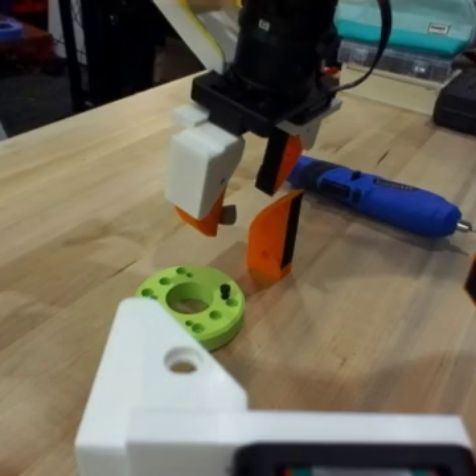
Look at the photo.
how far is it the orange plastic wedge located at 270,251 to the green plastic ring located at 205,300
7.6 centimetres

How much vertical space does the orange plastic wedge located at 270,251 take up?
7.8 centimetres

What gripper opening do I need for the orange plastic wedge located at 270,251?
4.1 centimetres

